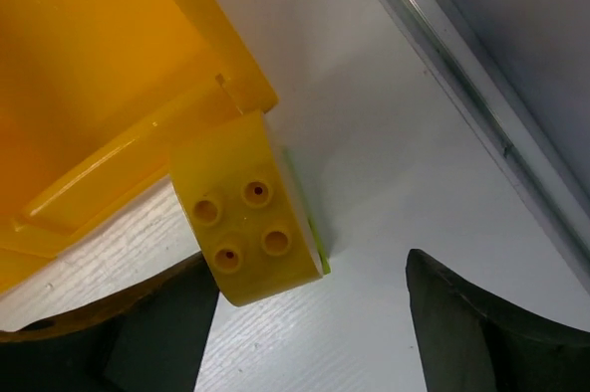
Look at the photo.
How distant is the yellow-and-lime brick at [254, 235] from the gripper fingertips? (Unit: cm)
3.9 cm.
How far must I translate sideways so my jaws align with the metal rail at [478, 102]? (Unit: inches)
Right: 3.1 in.
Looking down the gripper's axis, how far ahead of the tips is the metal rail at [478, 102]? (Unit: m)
0.081 m.
